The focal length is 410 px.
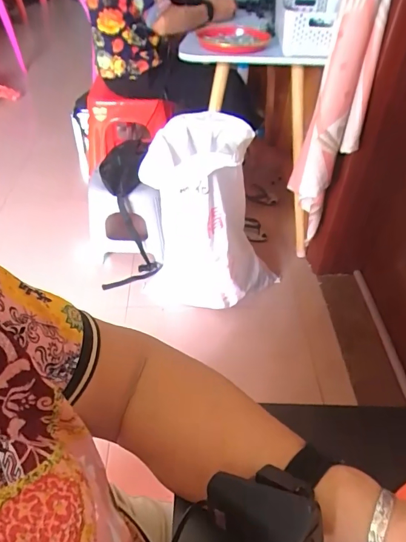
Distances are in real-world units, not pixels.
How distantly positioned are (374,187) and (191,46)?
28.57 inches

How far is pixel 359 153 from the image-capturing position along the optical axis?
115.7 cm

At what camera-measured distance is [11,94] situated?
2416 mm

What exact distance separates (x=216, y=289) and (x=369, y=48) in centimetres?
80.0

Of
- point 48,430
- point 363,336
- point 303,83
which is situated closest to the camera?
point 48,430

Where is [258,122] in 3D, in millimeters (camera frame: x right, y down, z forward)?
(267, -714, 1969)

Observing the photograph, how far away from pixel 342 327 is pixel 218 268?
485 millimetres

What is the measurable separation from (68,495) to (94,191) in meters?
1.341

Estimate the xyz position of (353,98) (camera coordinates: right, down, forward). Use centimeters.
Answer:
(38.5, -44.0, 104.4)

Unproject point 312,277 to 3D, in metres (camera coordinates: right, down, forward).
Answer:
(0.437, 0.028, 1.625)

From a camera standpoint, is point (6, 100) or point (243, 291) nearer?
point (243, 291)

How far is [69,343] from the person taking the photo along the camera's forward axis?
27.5cm

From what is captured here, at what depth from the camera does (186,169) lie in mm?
1117

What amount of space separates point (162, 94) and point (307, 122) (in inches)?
21.36

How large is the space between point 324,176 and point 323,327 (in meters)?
0.562

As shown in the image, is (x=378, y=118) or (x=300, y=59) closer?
(x=378, y=118)

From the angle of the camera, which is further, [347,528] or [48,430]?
[48,430]

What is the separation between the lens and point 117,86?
1466mm

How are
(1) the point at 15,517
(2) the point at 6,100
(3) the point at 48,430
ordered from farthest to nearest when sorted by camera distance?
(2) the point at 6,100 → (3) the point at 48,430 → (1) the point at 15,517

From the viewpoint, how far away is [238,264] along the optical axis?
57.34 inches

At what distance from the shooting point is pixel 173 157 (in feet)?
3.754

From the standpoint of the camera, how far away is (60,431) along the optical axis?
0.281m

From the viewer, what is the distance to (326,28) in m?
1.170
